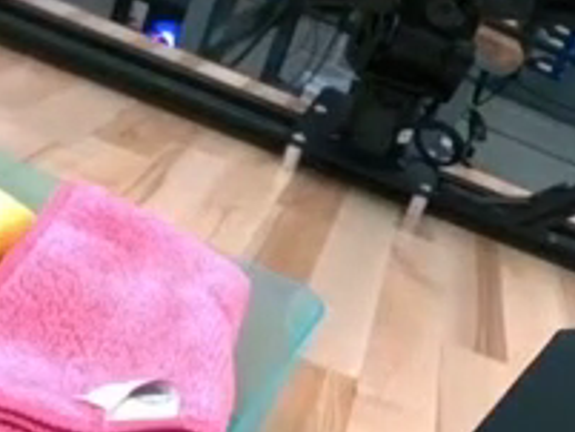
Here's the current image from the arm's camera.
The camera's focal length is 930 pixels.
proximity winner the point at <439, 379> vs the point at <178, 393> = the point at <178, 393>
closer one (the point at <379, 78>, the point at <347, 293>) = the point at <347, 293>
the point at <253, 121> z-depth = 0.786 m
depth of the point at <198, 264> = 0.380 m
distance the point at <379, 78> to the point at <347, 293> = 0.223 m
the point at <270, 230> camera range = 0.631 m
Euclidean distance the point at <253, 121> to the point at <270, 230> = 0.178 m
